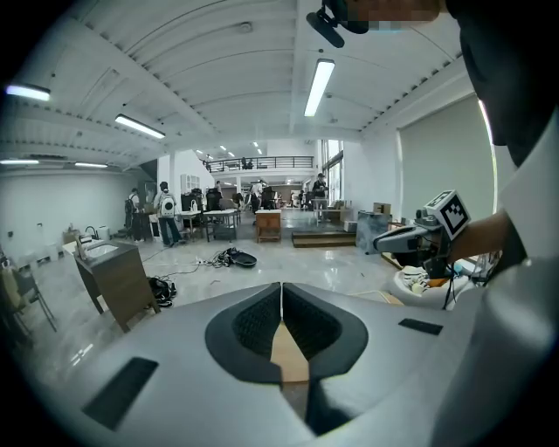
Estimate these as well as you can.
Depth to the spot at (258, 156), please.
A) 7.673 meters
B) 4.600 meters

B) 4.600 meters

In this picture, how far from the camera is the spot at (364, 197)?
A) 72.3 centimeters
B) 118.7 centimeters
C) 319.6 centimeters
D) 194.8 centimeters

C) 319.6 centimeters

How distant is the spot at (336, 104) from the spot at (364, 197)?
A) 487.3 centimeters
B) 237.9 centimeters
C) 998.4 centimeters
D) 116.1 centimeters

B) 237.9 centimeters

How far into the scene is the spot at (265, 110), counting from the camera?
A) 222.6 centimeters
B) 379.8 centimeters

A) 222.6 centimeters

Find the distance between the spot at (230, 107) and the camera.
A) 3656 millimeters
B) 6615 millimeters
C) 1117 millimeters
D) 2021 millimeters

D) 2021 millimeters

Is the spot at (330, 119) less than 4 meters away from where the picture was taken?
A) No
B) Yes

B) Yes

